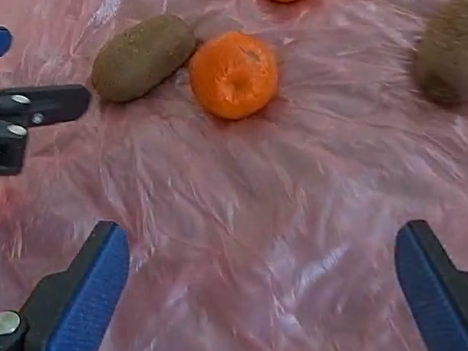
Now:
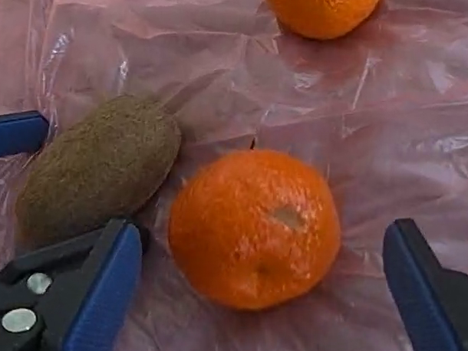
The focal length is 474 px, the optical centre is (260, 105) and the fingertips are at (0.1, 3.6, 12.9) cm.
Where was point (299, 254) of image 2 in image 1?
[256, 76]
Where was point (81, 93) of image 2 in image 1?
[135, 16]
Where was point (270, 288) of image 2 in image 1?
[239, 96]
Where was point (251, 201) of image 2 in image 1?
[234, 49]
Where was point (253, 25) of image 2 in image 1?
out of view
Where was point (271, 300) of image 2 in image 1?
[238, 106]
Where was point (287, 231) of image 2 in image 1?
[251, 62]
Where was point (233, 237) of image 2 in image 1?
[223, 63]
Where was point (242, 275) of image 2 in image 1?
[225, 85]
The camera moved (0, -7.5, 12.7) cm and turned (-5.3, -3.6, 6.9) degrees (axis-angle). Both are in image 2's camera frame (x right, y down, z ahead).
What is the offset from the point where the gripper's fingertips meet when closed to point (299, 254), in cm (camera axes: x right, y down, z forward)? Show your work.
Match in image 1: (256, 76)
Lens distortion: small
Without the rotation = (256, 76) rotated by (5.3, 3.6, -6.9) degrees = (280, 31)
Parallax in y = 31 − 254 = -223 px
Pixels from centre = 31 − 105 = -74 px
Depth = (focal length × move down − pixels from centre × move ahead) / parallax = (474 × (-7.5) − (-74) × 12.7) / (-223) = (-3555 − (-939.8)) / (-223) = -2615.2 / (-223) = 11.7 cm
Right of the camera = (x − centre x) × depth / focal length = (299 − 260) × 11.7 / 474 = 1.0 cm
Down from the camera = (y − centre y) × depth / focal length = (254 − 105) × 11.7 / 474 = 3.7 cm
Offset = (right, down, depth) − fingertips = (1.0, 3.7, 11.7) − (0.1, 3.6, 12.9) = (0.9, 0.1, -1.2) cm
If I closed now, would that point be between the fingertips? yes
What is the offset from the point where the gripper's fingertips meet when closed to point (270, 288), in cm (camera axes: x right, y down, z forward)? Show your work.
Match in image 1: (239, 96)
Lens distortion: noticeable, but triangulation still works here
Without the rotation = (239, 96) rotated by (5.3, 3.6, -6.9) degrees = (265, 53)
Parallax in y = 53 − 288 = -235 px
Pixels from centre = 53 − 105 = -52 px
Depth = (focal length × move down − pixels from centre × move ahead) / parallax = (474 × (-7.5) − (-52) × 12.7) / (-235) = (-3555 − (-660.4)) / (-235) = -2894.6 / (-235) = 12.3 cm
Right of the camera ≈ 0.3 cm
Down from the camera ≈ 5.0 cm
Offset = (right, down, depth) − fingertips = (0.3, 5.0, 12.3) − (0.1, 3.6, 12.9) = (0.2, 1.4, -0.6) cm
If I closed now, would that point be between the fingertips? maybe
